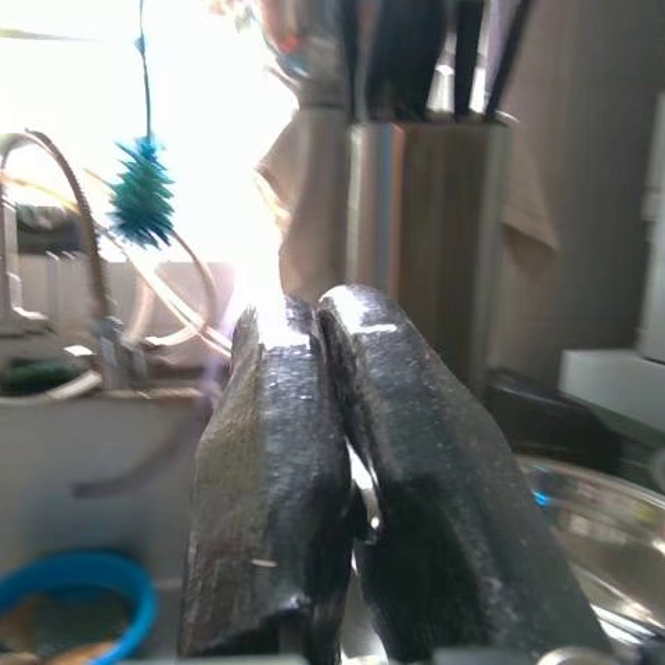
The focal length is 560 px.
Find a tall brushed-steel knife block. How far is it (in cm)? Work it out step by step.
Pixel: (427, 180)
Edges: (346, 250), (501, 259)
Size in pixels = √((501 - 346)² + (259 - 250)²) = 155 px
Real size ≈ 10.9 cm
Distance = focal length · real size / size in pixels = 560 · 10.9 / 155 = 39.4 cm
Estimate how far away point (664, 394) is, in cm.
47.1
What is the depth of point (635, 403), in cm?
49.4
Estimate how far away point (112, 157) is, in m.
0.441
